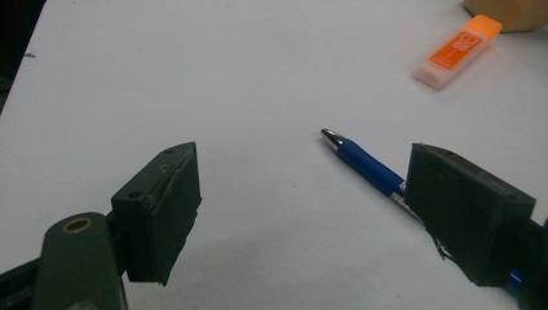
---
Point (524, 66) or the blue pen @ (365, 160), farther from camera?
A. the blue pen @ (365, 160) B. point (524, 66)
B
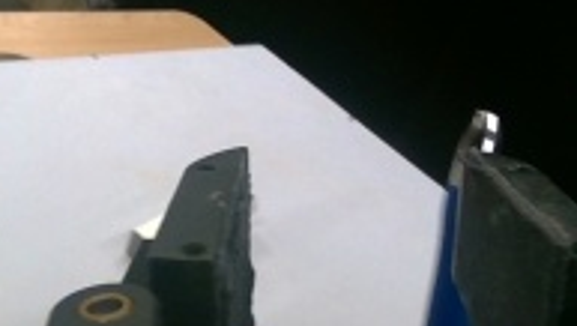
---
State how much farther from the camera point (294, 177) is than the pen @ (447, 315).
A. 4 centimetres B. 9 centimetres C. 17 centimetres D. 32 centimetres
D
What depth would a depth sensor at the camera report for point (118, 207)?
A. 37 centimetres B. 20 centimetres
A
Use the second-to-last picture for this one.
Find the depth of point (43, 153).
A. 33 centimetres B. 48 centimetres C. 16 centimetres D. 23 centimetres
C
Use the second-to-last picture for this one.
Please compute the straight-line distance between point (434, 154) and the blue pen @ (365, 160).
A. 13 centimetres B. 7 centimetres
B
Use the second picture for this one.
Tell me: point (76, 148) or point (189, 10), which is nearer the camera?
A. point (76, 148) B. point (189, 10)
A
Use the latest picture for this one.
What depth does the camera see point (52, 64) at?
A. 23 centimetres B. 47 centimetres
B
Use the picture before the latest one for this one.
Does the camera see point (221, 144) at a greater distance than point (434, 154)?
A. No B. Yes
B
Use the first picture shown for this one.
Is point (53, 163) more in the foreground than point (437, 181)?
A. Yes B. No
B
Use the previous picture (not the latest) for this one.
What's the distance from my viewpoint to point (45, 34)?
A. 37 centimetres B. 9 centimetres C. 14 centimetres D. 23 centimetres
D
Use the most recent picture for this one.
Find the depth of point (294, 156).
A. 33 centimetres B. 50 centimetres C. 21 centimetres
B
